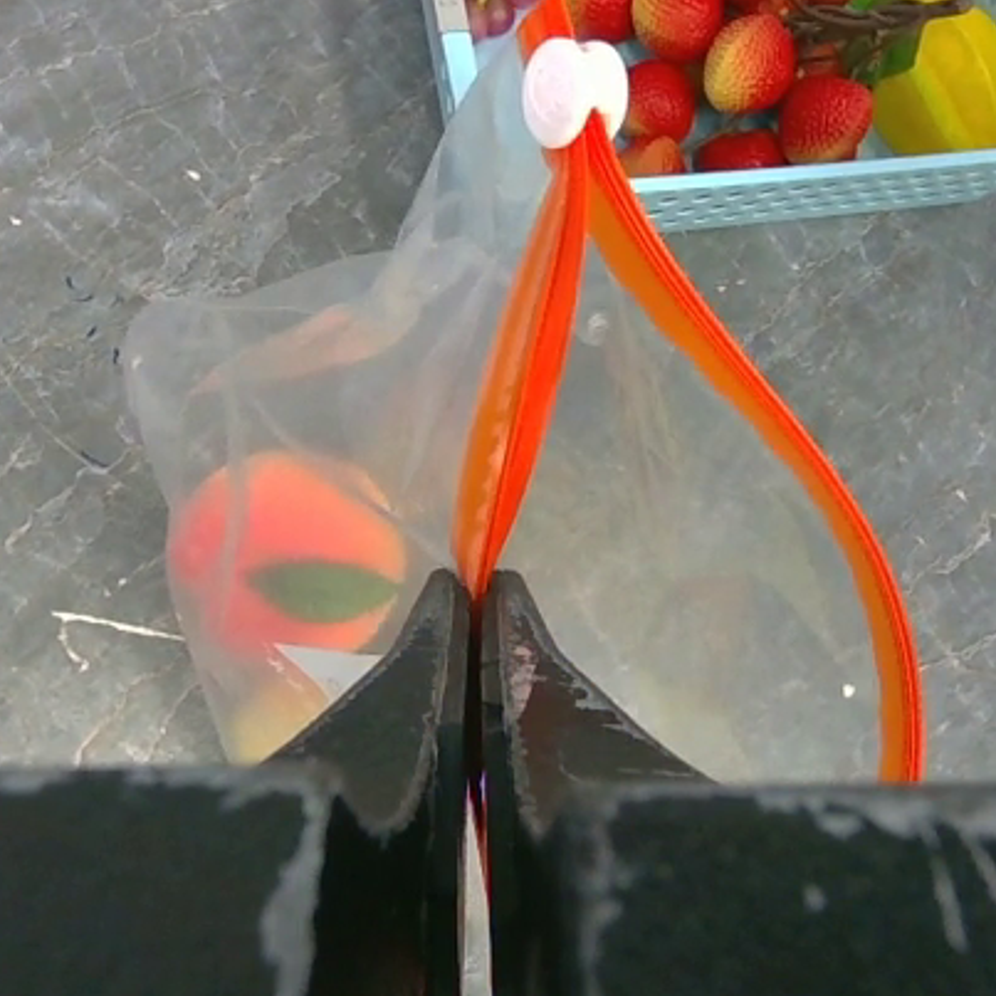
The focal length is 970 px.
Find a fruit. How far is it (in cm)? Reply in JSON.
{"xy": [678, 8], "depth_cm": 40.2}
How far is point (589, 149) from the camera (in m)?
0.146
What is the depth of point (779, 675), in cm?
43.3
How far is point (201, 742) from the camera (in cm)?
37.9
